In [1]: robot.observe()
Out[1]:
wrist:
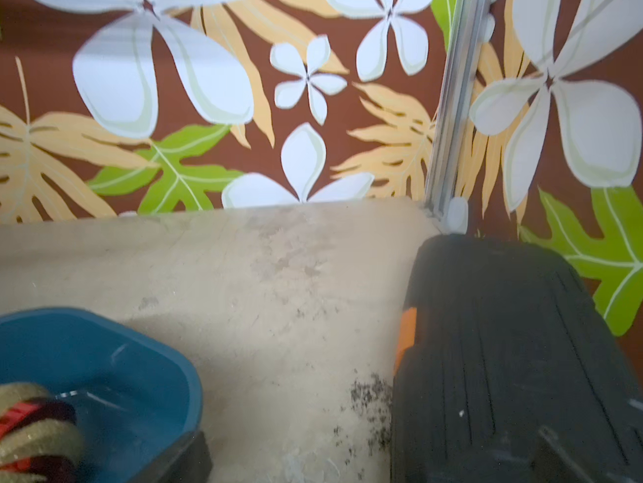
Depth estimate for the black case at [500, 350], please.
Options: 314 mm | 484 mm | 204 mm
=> 204 mm
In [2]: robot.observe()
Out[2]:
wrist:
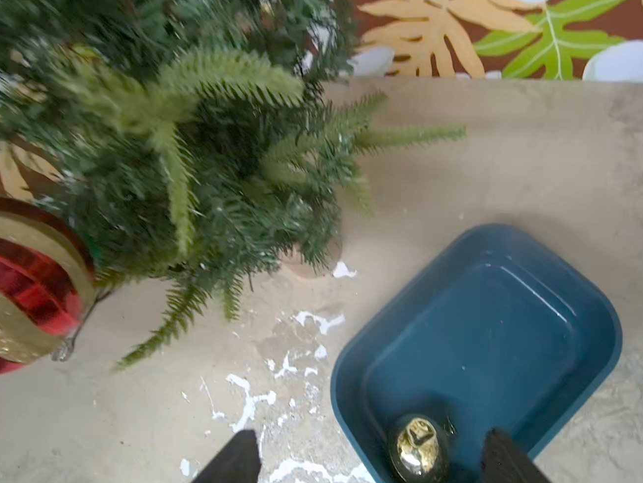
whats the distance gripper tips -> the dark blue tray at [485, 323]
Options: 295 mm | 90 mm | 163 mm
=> 295 mm
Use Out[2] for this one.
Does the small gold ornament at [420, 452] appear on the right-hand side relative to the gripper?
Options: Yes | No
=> Yes
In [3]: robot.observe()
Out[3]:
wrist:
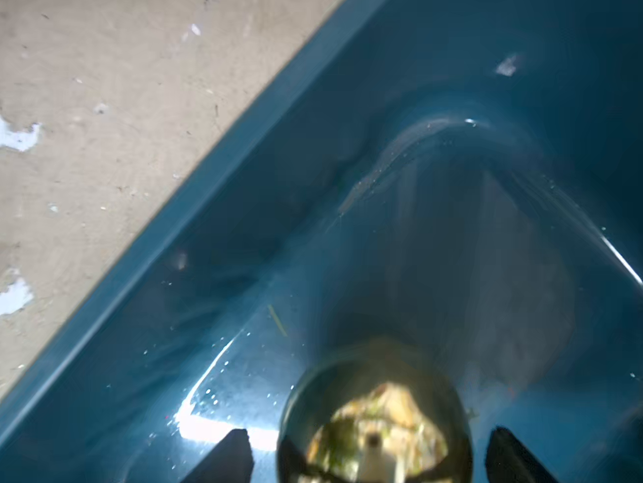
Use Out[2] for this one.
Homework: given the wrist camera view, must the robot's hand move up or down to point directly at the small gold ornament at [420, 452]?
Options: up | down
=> down
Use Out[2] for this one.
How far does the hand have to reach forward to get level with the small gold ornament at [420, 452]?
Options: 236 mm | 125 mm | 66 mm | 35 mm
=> 125 mm
